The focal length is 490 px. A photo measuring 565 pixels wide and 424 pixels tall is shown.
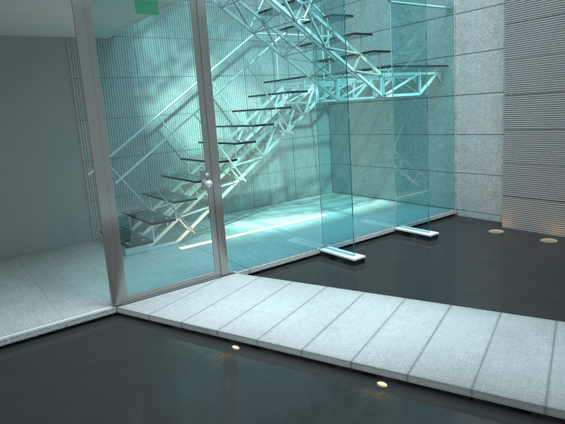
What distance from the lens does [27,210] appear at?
4622mm

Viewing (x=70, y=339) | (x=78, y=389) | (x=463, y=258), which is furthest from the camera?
(x=463, y=258)

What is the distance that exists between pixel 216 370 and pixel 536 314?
6.02 feet

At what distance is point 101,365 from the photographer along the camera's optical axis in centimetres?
255

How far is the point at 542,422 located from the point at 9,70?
4737 millimetres

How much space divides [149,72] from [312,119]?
140 cm

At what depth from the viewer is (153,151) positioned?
324 centimetres

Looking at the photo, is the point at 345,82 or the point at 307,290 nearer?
the point at 307,290

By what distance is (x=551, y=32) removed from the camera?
4.07 metres

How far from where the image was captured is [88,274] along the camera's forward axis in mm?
3891

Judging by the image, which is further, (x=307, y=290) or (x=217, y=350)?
(x=307, y=290)

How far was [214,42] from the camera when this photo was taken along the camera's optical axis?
3415mm

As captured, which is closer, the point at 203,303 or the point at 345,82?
the point at 203,303

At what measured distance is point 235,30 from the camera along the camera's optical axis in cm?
351

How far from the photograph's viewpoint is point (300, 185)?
4001 mm

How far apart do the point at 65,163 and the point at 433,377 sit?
13.1ft

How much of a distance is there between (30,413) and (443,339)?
197cm

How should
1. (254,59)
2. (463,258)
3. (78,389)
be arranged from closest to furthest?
(78,389)
(254,59)
(463,258)

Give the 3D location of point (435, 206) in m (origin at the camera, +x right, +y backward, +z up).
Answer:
(1.59, -5.08, -0.12)

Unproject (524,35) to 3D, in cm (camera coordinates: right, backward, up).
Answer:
(211, -425, 139)

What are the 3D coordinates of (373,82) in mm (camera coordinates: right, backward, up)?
(811, -4368, 1004)

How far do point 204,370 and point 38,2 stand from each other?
263 cm

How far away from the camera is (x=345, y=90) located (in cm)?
370
